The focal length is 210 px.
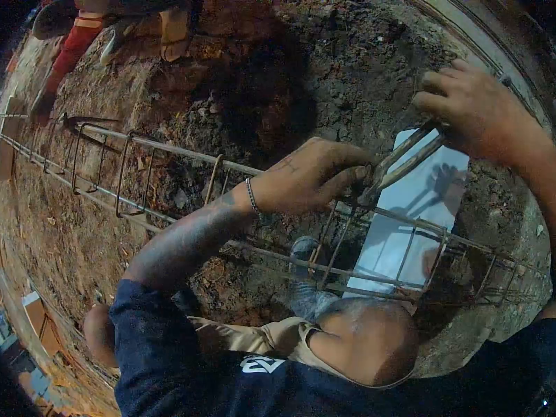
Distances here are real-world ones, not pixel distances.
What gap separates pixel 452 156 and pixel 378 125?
0.230 m

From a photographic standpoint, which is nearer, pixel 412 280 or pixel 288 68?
pixel 412 280

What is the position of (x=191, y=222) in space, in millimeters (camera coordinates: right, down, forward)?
(-92, 15, 214)

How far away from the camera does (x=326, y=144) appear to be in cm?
19.7

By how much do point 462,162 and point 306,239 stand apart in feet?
1.354

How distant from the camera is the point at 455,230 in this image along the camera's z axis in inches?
21.35

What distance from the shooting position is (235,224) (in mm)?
580

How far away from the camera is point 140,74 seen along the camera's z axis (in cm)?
52.4

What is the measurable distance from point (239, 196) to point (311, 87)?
42.7 cm

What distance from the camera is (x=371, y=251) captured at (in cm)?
51.3

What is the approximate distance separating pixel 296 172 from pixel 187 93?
53.1cm

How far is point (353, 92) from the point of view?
18.93 inches

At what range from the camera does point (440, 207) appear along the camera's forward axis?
13.43 inches

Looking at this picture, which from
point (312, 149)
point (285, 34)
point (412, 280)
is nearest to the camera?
point (312, 149)

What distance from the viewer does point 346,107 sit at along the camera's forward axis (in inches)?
19.28

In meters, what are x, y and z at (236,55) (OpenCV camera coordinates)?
(-0.131, -0.437, 0.492)

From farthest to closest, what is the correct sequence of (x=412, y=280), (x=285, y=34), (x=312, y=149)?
(x=285, y=34) → (x=412, y=280) → (x=312, y=149)

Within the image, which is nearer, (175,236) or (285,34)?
(175,236)

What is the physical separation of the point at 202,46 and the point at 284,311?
0.874 metres

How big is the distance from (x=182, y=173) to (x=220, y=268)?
0.941 ft

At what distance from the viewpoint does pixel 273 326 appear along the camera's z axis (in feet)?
1.463

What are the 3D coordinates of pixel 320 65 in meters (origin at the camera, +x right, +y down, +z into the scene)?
(0.106, -0.390, 0.478)
